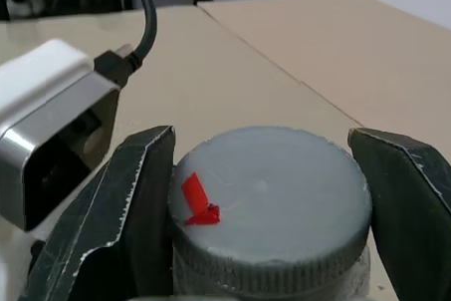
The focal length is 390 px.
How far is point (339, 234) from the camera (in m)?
0.074
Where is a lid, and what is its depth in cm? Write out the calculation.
Location: (266, 202)
Opposite edges: (169, 209), (370, 209)
Apparent span = 370 − 169 = 201 px
Actual span ≈ 4.1 cm
Depth = focal length × actual span ÷ apparent span = 390 × 4.1 ÷ 201 = 8.0 cm
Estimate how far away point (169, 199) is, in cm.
8.3
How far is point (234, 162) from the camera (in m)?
0.090
